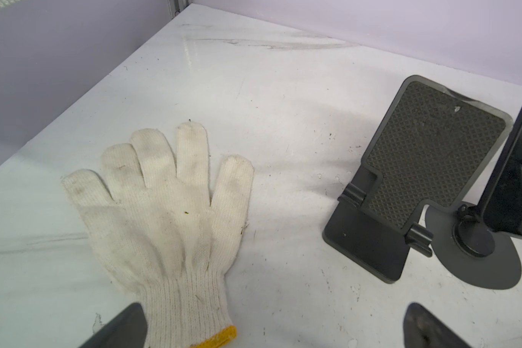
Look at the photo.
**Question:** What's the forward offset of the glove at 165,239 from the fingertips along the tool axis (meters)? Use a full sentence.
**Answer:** Only counting the approach direction, the glove at 165,239 is forward of the fingertip plane by 0.100 meters.

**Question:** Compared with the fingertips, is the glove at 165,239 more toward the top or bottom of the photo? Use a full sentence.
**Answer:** The glove at 165,239 is nearer the top of the photo than the fingertips.

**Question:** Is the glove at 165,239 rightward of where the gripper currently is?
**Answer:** Nope

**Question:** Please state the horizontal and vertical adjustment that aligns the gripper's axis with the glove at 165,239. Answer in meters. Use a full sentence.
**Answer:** The sideways and vertical offset from the gripper's axis to the glove at 165,239 is 0.091 meters left and 0.049 meters down.

